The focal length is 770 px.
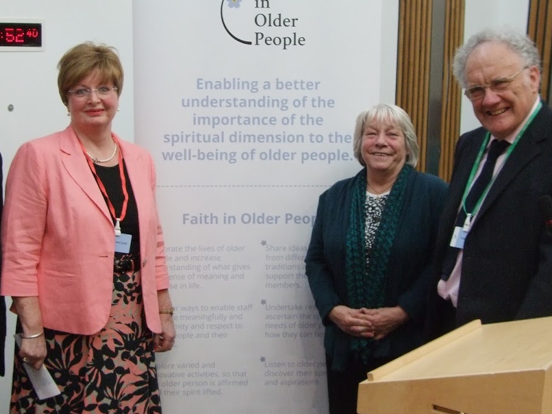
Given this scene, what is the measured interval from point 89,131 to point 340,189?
2.89 feet

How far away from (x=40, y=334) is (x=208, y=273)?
2.14 ft

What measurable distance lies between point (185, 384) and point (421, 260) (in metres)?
0.97

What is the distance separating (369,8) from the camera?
8.90 ft

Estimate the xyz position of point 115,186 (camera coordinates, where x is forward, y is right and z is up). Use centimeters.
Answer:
(244, -51, 6)

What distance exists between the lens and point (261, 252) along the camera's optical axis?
2.80 metres

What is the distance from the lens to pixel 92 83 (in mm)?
2351

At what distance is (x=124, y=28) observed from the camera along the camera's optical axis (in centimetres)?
379

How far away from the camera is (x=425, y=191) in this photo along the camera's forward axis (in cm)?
262

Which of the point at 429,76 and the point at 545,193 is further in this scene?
the point at 429,76

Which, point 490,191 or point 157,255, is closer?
point 490,191

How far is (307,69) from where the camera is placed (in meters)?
2.73

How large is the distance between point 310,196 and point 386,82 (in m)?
2.26

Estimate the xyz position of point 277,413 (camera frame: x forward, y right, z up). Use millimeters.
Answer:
(2868, 5, -756)

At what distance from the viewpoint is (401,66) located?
16.2 feet

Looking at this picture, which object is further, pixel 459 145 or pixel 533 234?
pixel 459 145

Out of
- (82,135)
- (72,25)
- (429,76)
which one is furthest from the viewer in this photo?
(429,76)

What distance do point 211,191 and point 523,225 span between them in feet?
3.73

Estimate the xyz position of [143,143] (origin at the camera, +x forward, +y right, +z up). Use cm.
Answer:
(272, -47, 23)

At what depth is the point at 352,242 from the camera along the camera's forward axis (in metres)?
2.61

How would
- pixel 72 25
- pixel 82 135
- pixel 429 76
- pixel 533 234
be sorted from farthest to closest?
pixel 429 76 → pixel 72 25 → pixel 82 135 → pixel 533 234

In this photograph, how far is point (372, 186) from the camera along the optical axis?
2697 millimetres

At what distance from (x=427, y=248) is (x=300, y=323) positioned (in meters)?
0.57
